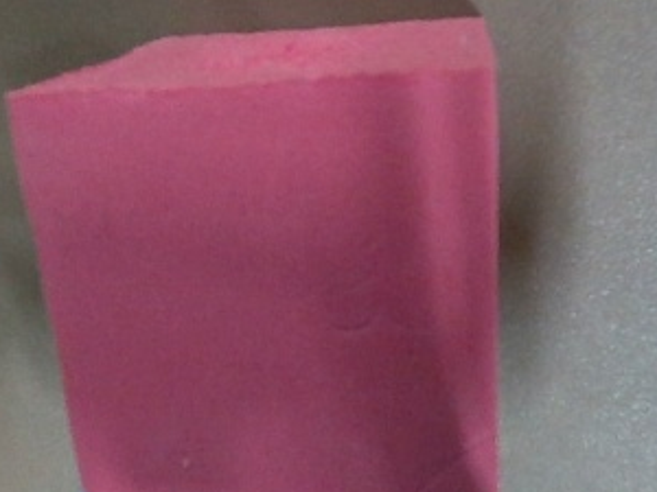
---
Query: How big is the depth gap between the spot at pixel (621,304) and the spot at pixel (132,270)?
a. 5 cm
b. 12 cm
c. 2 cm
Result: a
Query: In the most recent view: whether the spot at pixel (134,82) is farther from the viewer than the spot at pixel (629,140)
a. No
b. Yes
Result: a
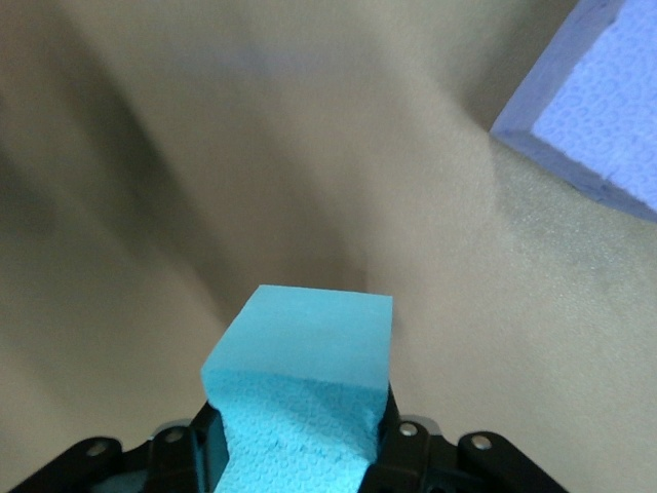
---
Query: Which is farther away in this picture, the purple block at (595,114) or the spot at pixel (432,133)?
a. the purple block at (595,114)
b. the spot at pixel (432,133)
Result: b
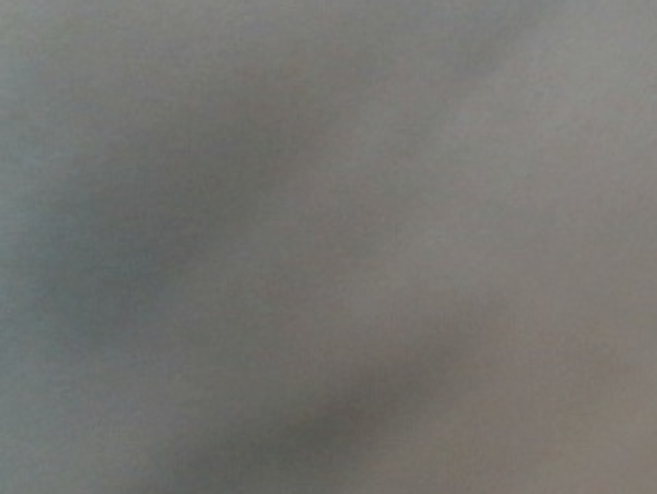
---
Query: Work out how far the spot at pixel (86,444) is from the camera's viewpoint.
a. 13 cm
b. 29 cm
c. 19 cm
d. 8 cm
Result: b
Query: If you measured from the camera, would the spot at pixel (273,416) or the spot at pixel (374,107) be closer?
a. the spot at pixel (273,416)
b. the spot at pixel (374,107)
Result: b
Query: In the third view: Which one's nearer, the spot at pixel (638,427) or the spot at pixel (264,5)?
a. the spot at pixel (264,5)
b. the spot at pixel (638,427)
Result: a
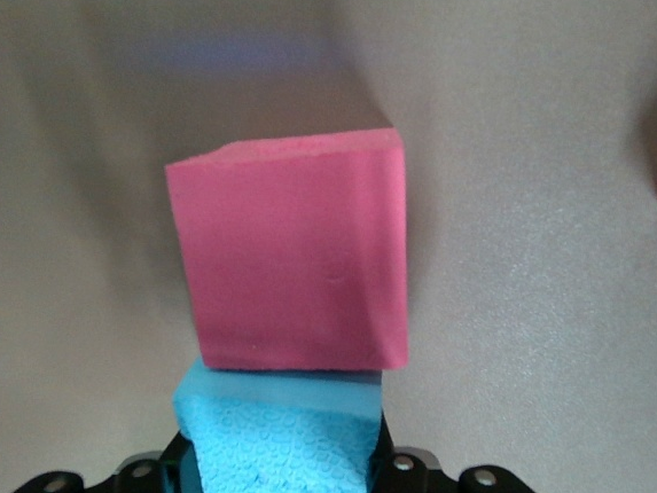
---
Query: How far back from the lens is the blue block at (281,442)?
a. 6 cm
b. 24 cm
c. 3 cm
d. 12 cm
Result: d
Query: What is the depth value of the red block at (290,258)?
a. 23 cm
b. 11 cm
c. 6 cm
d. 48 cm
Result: b
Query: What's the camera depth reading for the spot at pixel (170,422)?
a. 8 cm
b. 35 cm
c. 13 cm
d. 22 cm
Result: d
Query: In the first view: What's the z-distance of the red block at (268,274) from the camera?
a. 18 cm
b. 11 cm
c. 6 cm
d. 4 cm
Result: b
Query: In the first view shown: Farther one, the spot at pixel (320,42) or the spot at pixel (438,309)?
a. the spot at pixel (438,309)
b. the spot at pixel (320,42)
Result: b
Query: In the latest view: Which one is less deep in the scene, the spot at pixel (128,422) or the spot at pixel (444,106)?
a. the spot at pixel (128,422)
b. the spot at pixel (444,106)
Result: b
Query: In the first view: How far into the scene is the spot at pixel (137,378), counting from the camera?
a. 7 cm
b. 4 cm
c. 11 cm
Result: c
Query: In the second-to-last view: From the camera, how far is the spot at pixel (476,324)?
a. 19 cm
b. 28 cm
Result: b
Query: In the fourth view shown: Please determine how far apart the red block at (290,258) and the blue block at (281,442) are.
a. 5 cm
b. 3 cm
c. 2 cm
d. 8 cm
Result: a
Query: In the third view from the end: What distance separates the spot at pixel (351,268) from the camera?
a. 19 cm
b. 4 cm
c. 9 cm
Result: a
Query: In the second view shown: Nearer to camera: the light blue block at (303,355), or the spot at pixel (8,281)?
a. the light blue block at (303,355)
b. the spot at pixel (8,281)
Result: a
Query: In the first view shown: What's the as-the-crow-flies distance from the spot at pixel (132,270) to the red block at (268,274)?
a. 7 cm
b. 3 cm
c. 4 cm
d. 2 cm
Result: d
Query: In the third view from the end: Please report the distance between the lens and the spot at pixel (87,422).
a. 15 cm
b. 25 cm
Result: b
